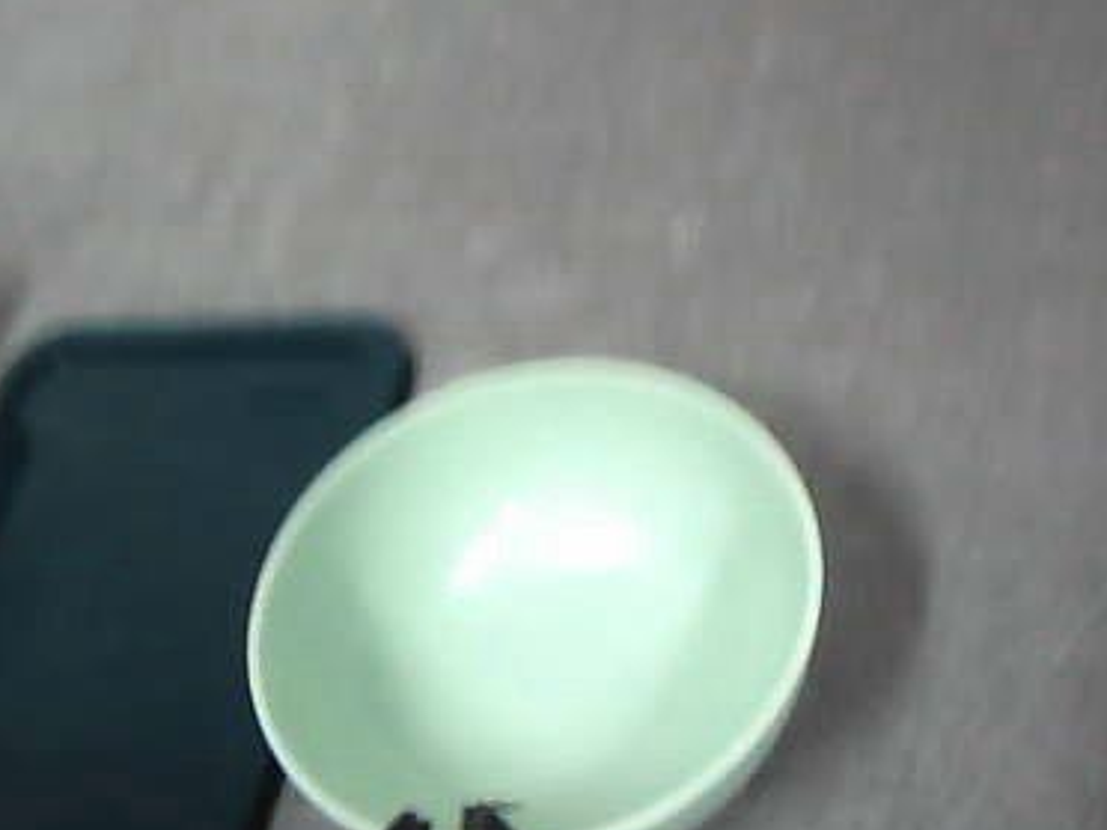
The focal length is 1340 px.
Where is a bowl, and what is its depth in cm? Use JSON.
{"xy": [540, 596], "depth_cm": 38.1}
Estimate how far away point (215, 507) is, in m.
0.43
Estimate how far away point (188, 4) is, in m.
0.62
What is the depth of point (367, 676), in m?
0.37
